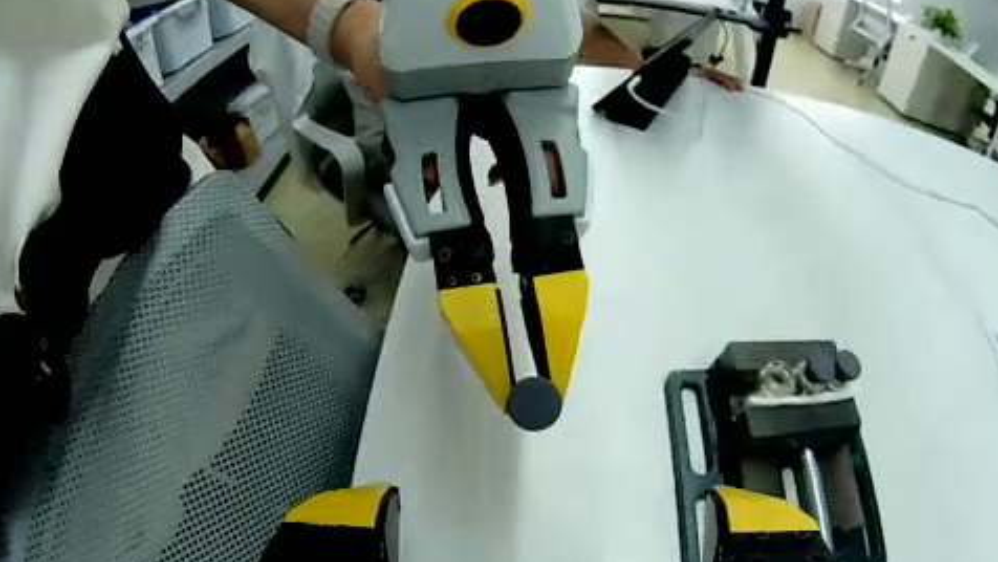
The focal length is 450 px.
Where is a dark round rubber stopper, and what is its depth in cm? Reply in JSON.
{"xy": [533, 405], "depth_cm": 14.7}
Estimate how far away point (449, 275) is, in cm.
15.6
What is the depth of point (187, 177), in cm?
18.8
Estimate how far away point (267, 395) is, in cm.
22.3
